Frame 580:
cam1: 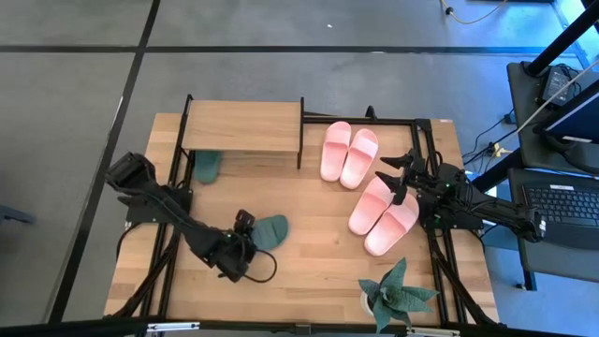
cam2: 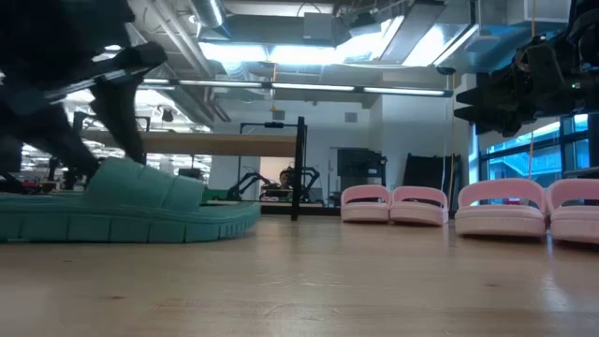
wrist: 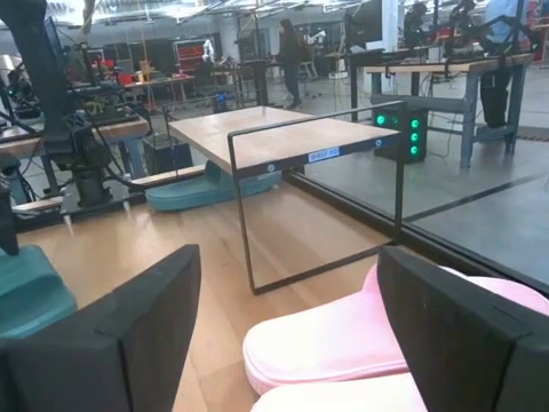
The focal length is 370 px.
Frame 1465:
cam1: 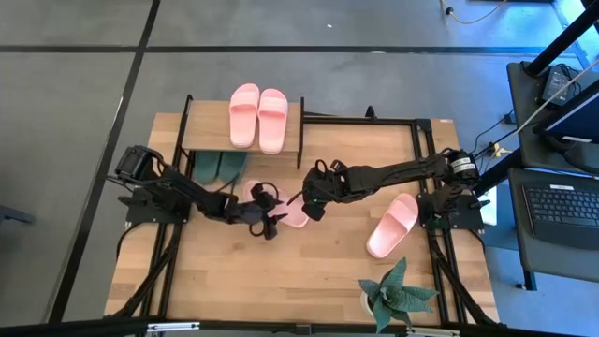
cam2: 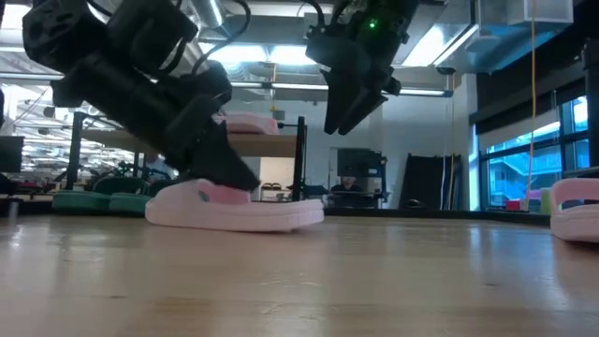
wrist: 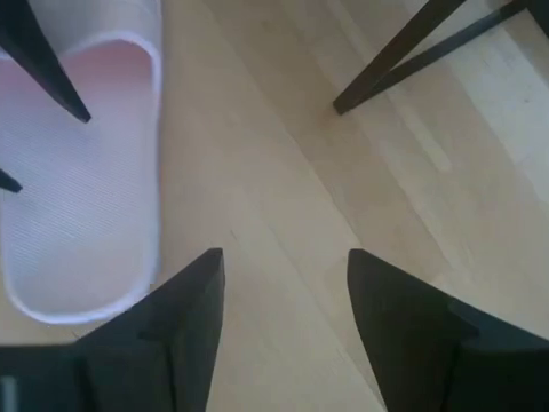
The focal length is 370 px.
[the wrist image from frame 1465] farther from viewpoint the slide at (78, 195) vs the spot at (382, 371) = the slide at (78, 195)
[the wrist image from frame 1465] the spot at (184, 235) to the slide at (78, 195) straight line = 0.065m
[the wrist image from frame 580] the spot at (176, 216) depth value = 0.648m
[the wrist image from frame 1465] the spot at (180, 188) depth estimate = 0.234m
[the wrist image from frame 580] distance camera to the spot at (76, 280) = 0.488m
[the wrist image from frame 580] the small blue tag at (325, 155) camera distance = 0.396m
